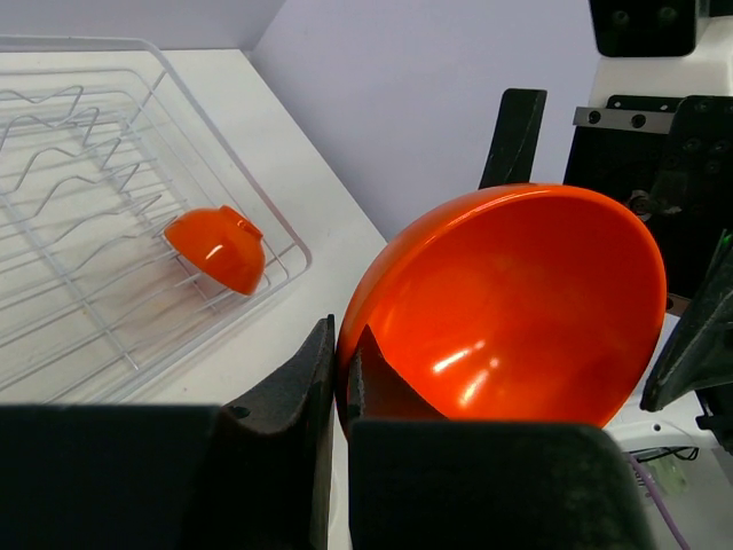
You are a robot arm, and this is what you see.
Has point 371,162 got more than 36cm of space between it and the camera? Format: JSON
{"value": true}
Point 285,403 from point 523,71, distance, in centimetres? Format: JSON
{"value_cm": 71.0}
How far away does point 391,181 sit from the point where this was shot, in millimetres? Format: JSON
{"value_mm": 826}
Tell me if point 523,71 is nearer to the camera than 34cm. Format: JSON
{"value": false}
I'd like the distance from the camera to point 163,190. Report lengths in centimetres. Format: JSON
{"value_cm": 54.8}
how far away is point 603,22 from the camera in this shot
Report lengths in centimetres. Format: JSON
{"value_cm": 20.2}
